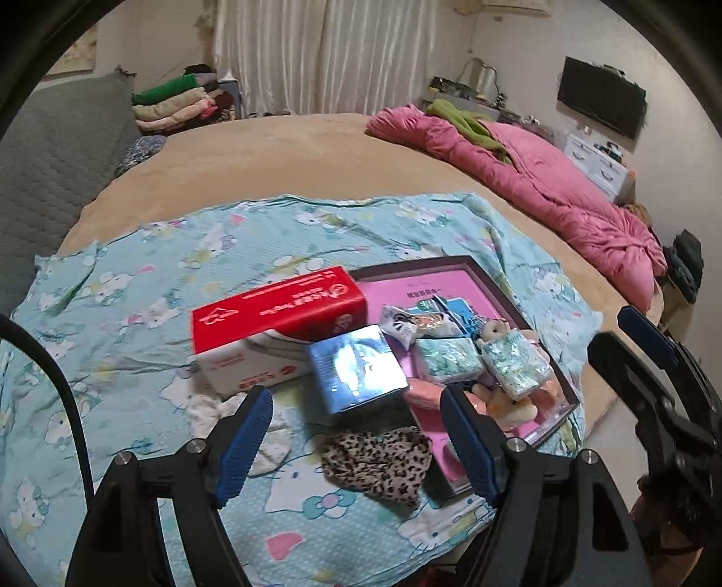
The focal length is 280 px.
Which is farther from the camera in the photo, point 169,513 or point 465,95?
point 465,95

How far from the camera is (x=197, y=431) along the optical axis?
21.8cm

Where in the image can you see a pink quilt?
(542, 181)

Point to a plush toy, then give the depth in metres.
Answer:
(505, 406), 0.257 metres

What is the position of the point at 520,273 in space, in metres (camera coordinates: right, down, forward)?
(0.314, -0.082, 0.466)

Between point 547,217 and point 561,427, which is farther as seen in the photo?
point 547,217

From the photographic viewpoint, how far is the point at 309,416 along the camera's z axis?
0.276 m

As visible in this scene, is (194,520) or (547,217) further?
(547,217)

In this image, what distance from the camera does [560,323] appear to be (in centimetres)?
39.8

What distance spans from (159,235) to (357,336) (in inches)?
19.12

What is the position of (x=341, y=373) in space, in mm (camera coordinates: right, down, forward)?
(-15, 51, 243)

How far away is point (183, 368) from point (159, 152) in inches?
48.18

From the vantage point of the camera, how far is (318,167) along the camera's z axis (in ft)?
2.338

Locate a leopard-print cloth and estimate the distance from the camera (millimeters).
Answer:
(379, 465), 233 millimeters

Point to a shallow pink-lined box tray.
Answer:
(488, 284)

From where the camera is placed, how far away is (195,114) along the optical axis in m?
1.135

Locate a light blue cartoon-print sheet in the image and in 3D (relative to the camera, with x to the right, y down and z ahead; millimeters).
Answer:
[135,293], at (-370, -37, 350)

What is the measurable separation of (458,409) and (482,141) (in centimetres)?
112.9

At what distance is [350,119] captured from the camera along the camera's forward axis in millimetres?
1290

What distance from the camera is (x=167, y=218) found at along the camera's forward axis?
489 mm

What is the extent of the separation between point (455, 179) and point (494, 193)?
0.445ft

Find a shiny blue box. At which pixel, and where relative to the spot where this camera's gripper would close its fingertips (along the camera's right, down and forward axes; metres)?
[357,368], offset (-0.001, 0.013, 0.117)

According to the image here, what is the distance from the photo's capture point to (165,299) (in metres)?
0.351
